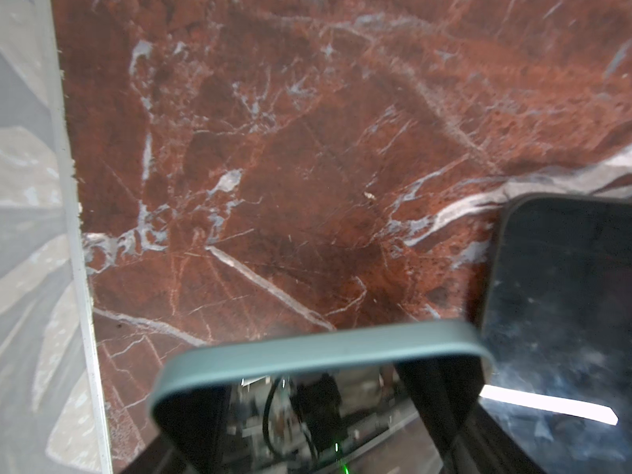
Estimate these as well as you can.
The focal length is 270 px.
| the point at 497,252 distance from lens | 9.0 centimeters |
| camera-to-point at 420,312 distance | 11.0 centimeters |
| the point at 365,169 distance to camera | 10.5 centimeters |
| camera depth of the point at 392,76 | 9.5 centimeters |
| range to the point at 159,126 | 12.6 centimeters |
